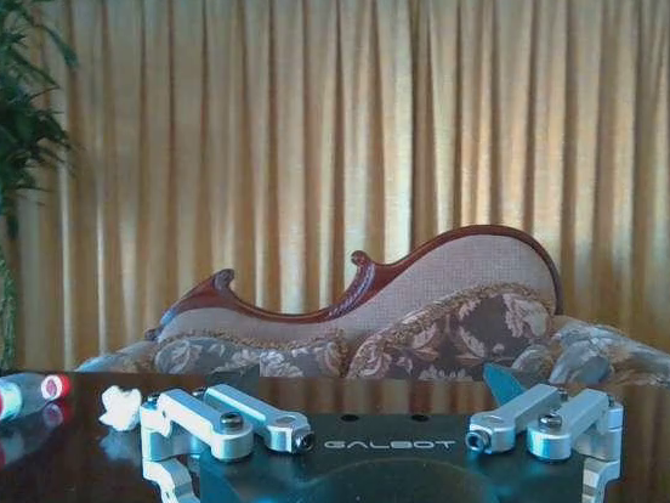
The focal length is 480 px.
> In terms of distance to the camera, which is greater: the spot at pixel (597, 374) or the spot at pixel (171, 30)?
spot at pixel (171, 30)
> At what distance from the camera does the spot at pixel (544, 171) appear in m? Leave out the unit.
2.42
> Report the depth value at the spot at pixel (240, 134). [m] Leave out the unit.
2.53
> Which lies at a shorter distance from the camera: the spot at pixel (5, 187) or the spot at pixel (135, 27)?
spot at pixel (5, 187)
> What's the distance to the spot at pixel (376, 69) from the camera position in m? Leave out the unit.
2.45
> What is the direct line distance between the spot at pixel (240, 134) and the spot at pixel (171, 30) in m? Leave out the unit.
0.66
